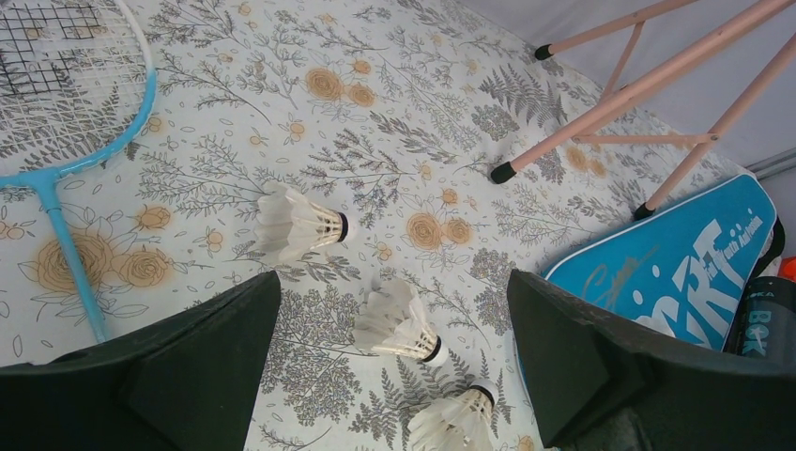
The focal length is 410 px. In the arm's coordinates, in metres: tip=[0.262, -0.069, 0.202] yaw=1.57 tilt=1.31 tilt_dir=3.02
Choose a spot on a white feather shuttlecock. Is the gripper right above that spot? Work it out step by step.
White feather shuttlecock: pixel (449, 427)
Spot straight below the gripper: (288, 345)
Gap right in the picture ≈ 0.113 m
Gap up in the picture ≈ -0.056 m
Picture right, in the arm's axes = (cos(yaw), sin(yaw)) = (cos(1.57), sin(1.57)) = (0.001, 1.000)
Picture up, in the arm's axes = (-sin(yaw), cos(yaw)) = (-1.000, 0.001)
Move = gap right × picture right + gap up × picture up = 0.113 × (0.001, 1.000) + (-0.056) × (-1.000, 0.001) = (0.056, 0.113) m
Target = tip + move = (0.262, -0.069) + (0.056, 0.113) = (0.318, 0.044) m
Length of the move = √(0.056² + 0.113²) = 0.126 m
Lined up (within 0.02 m)? 0.126 ≥ 0.02, so no
